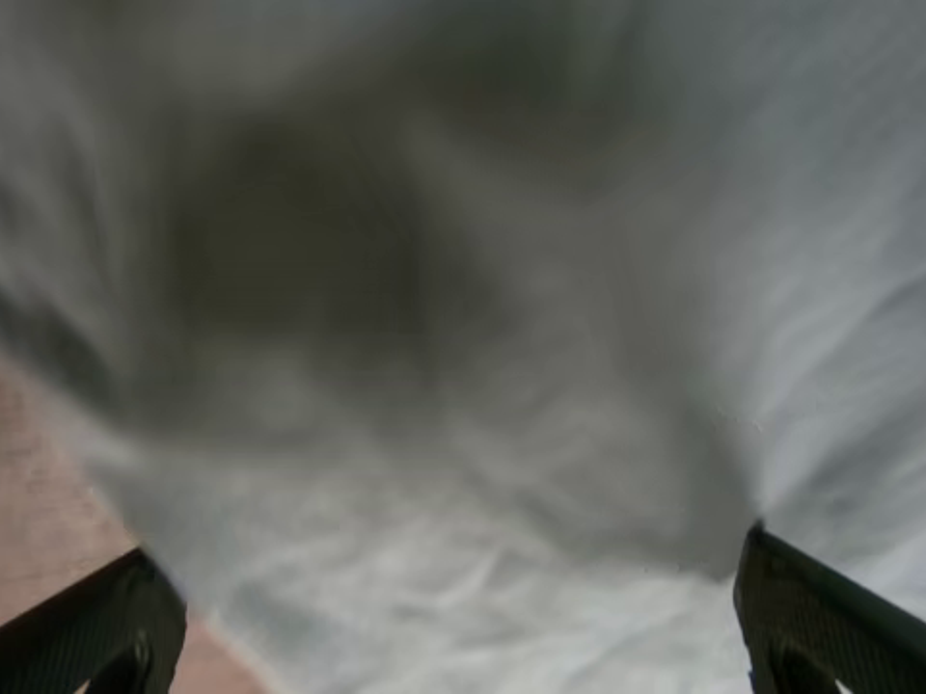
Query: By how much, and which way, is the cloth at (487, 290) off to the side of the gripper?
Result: 0.4 cm to the right
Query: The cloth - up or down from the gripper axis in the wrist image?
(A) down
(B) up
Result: (B) up
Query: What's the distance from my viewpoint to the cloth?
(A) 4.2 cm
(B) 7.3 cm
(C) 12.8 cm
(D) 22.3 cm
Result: (B) 7.3 cm
